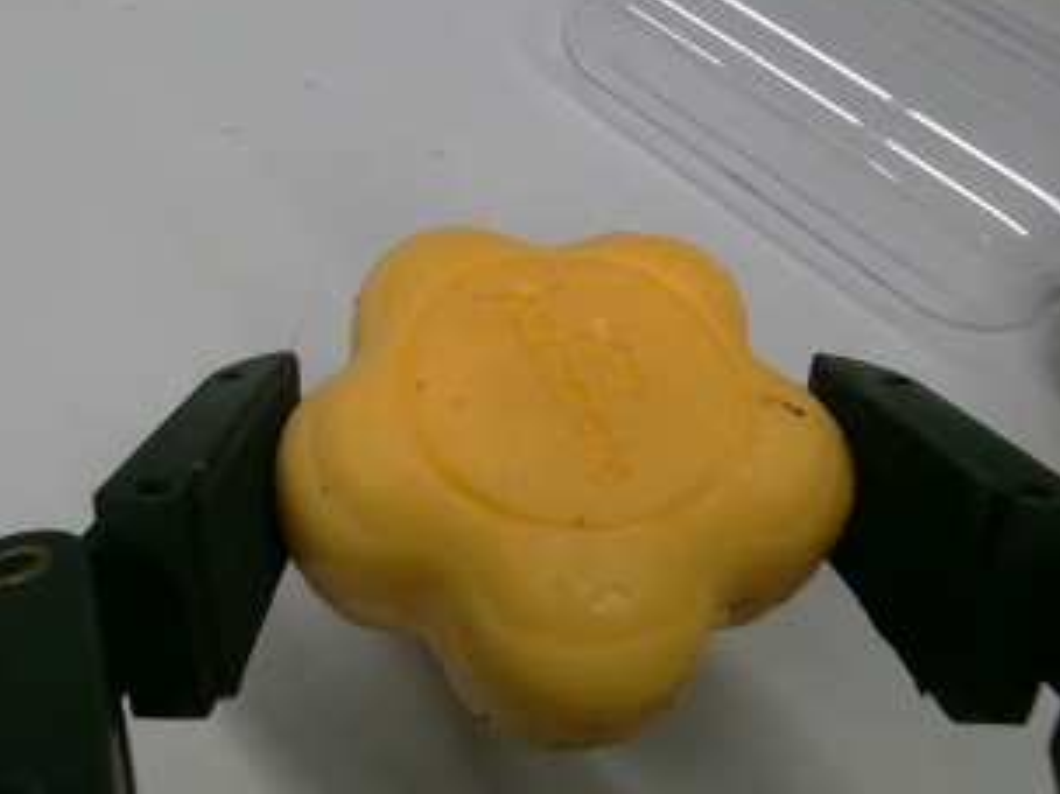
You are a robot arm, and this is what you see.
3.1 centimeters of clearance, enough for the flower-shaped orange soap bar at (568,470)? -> Nope
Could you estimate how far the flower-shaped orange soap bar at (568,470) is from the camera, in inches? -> 2.7 inches, roughly.
